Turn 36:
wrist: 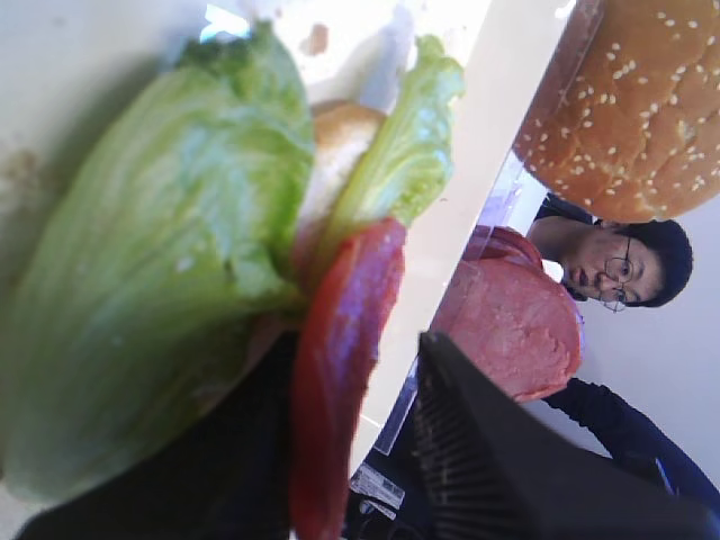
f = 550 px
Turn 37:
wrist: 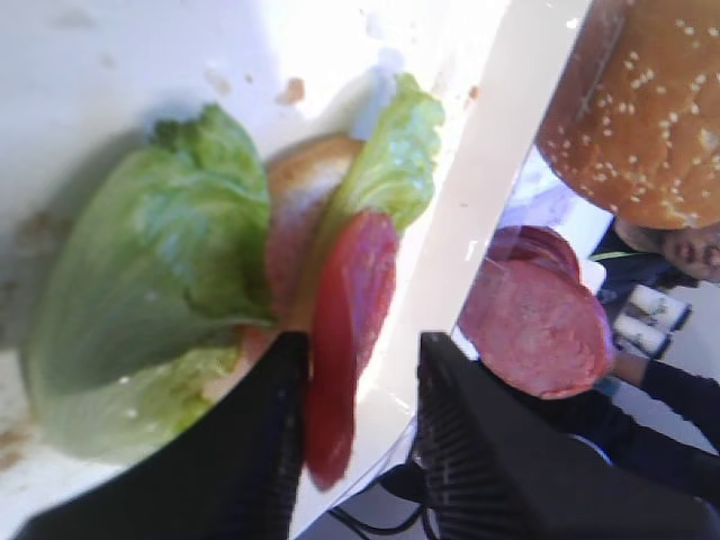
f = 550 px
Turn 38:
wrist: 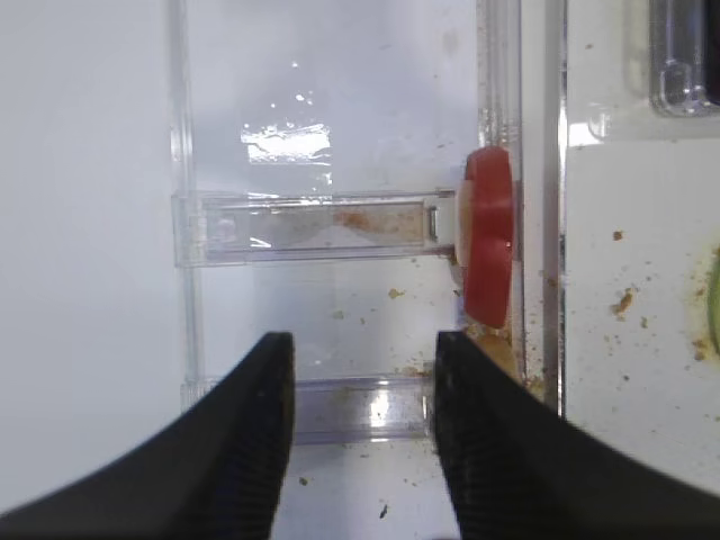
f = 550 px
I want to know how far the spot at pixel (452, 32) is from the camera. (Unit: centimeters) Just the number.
29.2

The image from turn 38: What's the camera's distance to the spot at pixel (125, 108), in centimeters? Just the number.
29.7

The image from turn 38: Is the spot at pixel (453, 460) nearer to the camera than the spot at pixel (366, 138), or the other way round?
spot at pixel (453, 460)

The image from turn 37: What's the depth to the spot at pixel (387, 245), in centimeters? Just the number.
13.5

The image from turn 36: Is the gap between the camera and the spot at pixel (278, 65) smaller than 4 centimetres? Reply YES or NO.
NO.

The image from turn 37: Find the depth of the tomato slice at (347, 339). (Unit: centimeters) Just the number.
11.1

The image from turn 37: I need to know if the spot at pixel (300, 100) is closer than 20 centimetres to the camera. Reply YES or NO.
YES.

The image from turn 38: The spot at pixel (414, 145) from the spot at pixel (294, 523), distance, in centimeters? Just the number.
22.0

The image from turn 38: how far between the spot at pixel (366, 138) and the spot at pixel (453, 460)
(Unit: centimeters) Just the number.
21.5

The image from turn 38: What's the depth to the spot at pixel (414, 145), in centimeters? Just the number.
29.7

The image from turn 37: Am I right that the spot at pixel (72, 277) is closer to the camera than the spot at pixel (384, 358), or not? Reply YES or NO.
YES.

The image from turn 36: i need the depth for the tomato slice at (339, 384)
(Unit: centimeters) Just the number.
9.9

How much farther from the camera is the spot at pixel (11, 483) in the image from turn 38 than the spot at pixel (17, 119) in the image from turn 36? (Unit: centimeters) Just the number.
24.6

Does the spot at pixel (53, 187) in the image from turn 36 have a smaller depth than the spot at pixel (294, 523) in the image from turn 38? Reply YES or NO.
YES.

